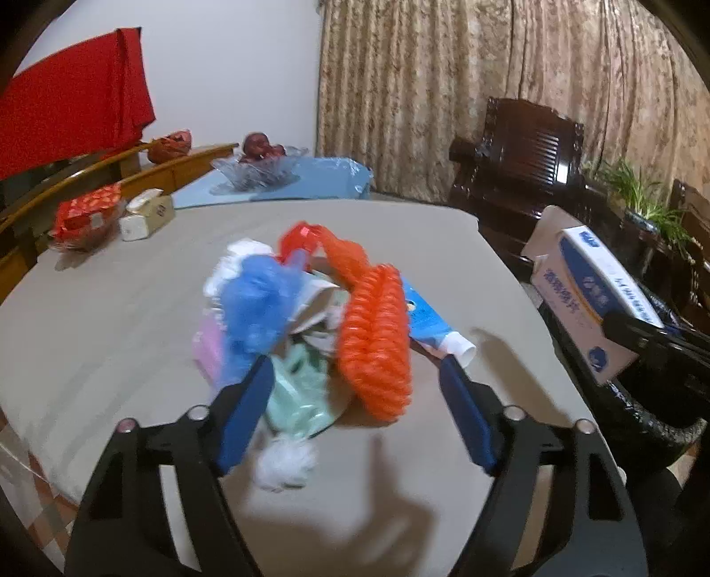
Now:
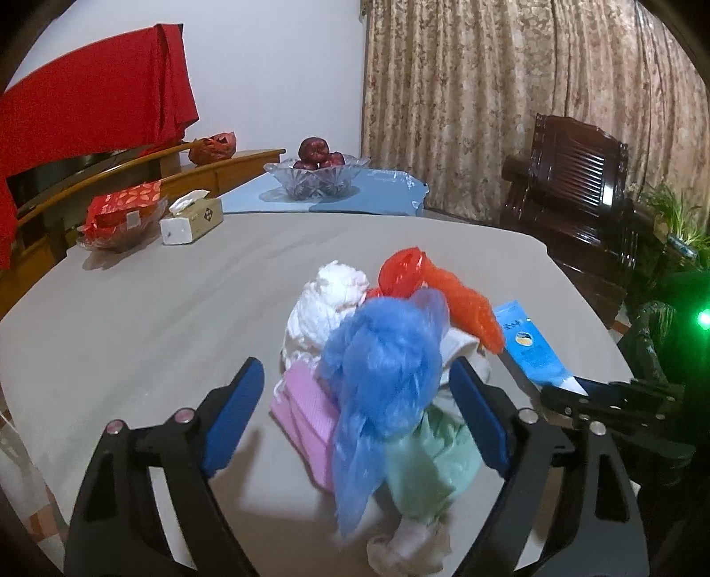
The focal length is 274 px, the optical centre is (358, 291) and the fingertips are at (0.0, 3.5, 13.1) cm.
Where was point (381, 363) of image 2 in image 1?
[242, 298]
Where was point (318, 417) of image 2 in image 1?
[217, 349]
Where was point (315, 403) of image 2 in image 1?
[216, 341]
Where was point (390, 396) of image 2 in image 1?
[248, 322]
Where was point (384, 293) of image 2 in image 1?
[280, 258]
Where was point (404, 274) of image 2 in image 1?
[294, 241]
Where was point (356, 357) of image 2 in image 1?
[230, 297]
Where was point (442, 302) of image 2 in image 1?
[304, 255]
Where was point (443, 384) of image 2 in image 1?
[314, 324]
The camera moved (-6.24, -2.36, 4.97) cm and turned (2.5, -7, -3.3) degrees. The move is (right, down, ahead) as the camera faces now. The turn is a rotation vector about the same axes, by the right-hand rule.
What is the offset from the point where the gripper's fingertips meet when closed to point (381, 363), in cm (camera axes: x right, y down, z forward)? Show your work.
Match in image 1: (242, 298)
Lens distortion: too large to triangulate
Estimated depth ~ 11.0 cm
Right of the camera = (x - centre x) * depth / focal length = (381 - 358) * 11.0 / 274 = 0.9 cm
Down from the camera = (y - centre y) * depth / focal length = (363 - 291) * 11.0 / 274 = 2.9 cm
From the fingertips = (right, down, depth) - fingertips = (0.9, 2.9, 11.0) - (0.0, 3.5, 13.1) = (0.9, -0.6, -2.1) cm
Between the fingers? maybe
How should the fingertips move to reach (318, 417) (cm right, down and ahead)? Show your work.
Match in image 1: (217, 349)
Lens distortion: too large to triangulate
Estimated depth ~ 14.2 cm
Right of the camera ~ -2.2 cm
Down from the camera ~ 7.2 cm
From the fingertips = (right, down, depth) - fingertips = (-2.2, 7.2, 14.2) - (0.0, 3.5, 13.1) = (-2.2, 3.7, 1.1) cm
Between the fingers? no
